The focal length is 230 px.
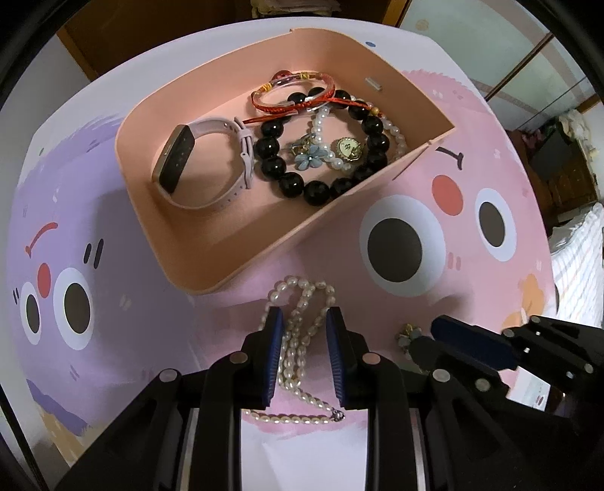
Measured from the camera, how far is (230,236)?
0.131 m

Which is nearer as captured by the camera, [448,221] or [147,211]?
[147,211]

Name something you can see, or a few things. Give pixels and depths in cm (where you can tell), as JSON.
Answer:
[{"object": "pearl necklace", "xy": [298, 340]}, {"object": "pink box", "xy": [211, 261], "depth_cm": 12.8}]

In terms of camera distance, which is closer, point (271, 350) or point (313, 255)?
point (271, 350)

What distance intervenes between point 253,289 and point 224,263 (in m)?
0.023

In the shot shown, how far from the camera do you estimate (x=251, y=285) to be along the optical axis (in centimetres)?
13.0

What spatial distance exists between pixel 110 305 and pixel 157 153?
0.113 meters

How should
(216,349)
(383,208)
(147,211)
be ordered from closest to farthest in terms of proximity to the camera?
(147,211) < (216,349) < (383,208)

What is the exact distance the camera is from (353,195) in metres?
0.102

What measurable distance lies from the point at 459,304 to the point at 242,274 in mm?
151

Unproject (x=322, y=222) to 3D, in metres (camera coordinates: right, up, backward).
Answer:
(0.011, 0.017, -0.117)

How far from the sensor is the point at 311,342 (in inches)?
5.06

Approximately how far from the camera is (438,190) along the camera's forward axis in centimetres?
15.1

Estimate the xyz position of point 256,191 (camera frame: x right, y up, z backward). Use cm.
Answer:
(-2.7, 3.9, -13.6)

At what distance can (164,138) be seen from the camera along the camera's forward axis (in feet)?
0.431

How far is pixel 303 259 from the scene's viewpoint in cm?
13.5

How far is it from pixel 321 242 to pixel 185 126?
0.113 metres

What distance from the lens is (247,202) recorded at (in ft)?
0.441
